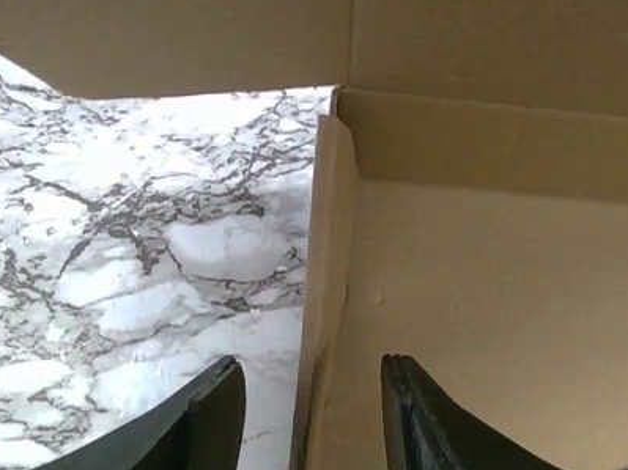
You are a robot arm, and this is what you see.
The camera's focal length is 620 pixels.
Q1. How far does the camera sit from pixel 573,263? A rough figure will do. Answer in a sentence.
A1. Looking through the camera, pixel 573,263 is about 206 mm away.

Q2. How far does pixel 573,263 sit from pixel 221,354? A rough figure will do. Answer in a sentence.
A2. The direct distance between pixel 221,354 and pixel 573,263 works out to 123 mm.

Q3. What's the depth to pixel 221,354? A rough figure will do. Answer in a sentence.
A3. Along the camera's viewing axis, pixel 221,354 is 204 mm out.

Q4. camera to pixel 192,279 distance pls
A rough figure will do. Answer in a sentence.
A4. Looking through the camera, pixel 192,279 is about 207 mm away.

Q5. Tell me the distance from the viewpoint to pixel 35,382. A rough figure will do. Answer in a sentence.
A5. Pixel 35,382 has a depth from the camera of 191 mm.

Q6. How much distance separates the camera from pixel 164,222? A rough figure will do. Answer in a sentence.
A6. From the lens, pixel 164,222 is about 209 mm away.

